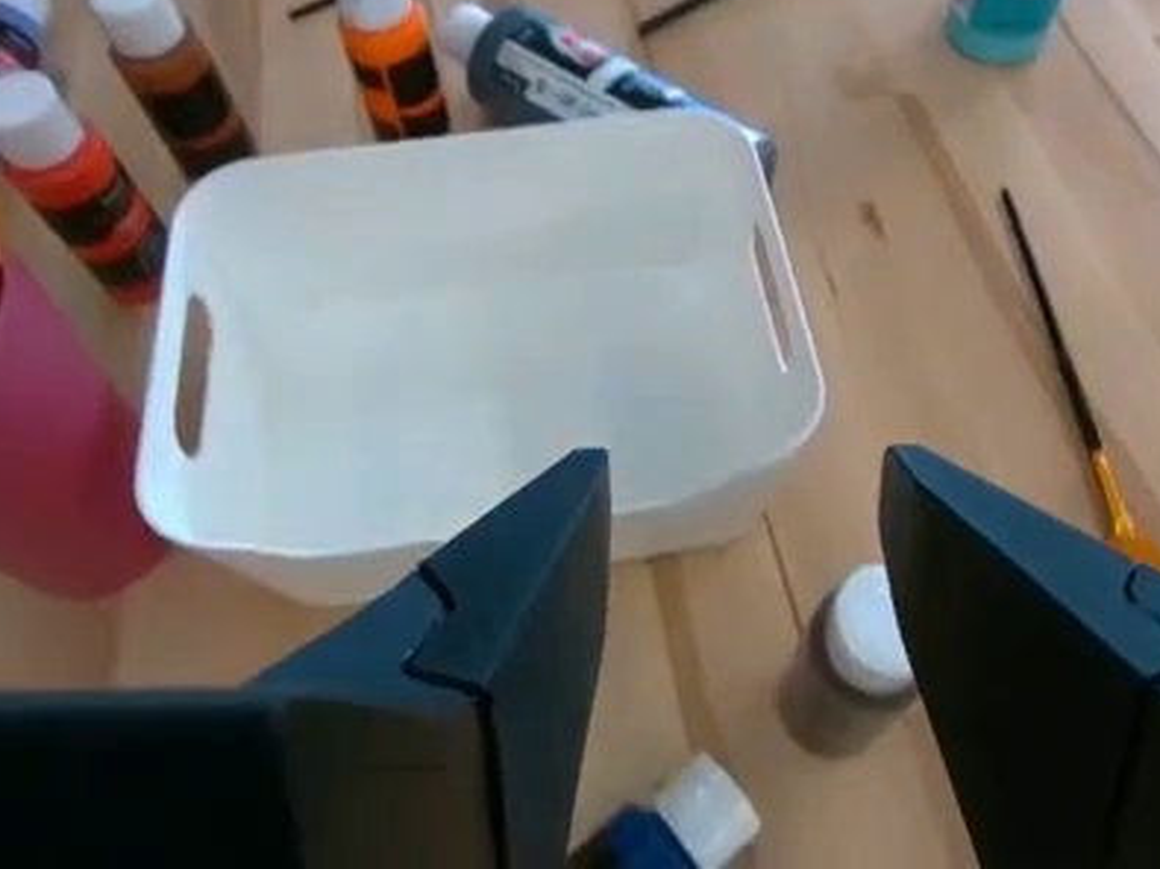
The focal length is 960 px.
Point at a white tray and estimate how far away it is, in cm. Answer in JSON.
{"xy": [477, 342], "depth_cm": 37.8}
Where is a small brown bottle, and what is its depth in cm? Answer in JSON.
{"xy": [853, 650], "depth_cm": 22.1}
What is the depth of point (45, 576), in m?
0.301
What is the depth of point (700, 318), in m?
0.383
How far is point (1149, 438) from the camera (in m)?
0.360
